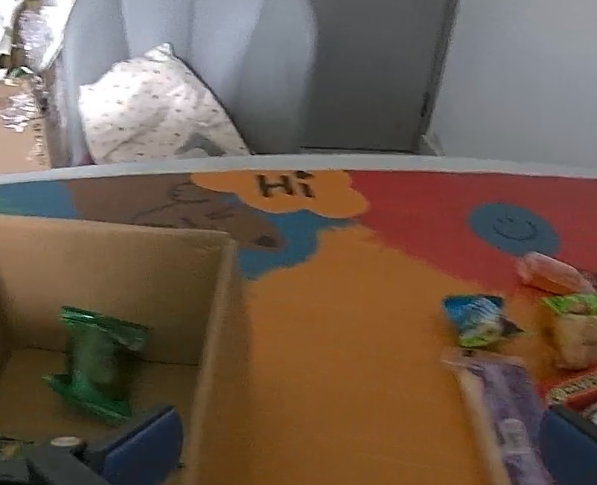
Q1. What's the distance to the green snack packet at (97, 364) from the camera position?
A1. around 28.5 cm

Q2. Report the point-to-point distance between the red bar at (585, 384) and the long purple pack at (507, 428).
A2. around 8.4 cm

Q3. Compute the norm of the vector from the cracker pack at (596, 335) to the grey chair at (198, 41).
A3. around 91.5 cm

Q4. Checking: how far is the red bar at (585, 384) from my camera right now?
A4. around 32.5 cm

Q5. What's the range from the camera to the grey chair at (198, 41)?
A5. around 102.5 cm

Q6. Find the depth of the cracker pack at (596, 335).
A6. around 34.5 cm

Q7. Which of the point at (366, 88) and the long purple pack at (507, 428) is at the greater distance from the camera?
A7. the point at (366, 88)

